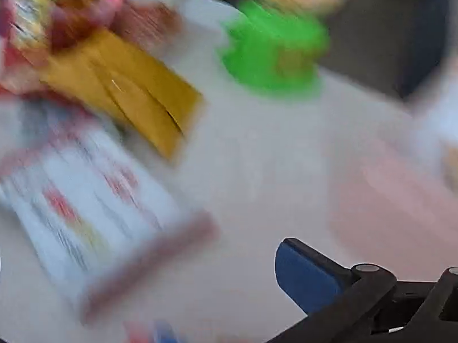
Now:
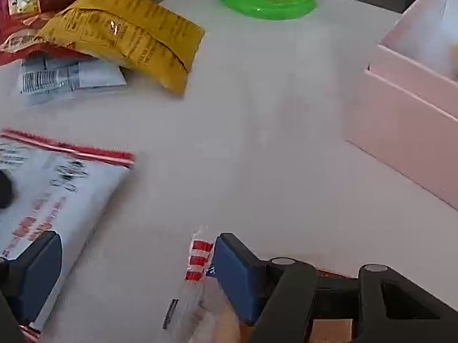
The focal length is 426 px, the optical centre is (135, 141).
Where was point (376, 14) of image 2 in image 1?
[377, 107]
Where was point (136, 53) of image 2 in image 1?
[135, 112]
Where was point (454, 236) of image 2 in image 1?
hidden
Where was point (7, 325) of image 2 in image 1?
on the gripper
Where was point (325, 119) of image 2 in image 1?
[311, 207]
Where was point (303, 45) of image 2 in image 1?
[300, 126]
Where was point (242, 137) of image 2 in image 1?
[228, 215]
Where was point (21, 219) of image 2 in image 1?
out of view
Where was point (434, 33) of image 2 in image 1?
[429, 130]
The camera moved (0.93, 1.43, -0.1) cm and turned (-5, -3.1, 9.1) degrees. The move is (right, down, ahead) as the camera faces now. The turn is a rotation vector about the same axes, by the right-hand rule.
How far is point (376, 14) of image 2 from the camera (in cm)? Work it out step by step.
Same point in image 1: (377, 107)
Lens distortion: too large to triangulate
Depth by eye ≈ 32.1 cm
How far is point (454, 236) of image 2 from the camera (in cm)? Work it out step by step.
Same point in image 1: hidden, so can't triangulate
Depth by eye ≈ 16.9 cm
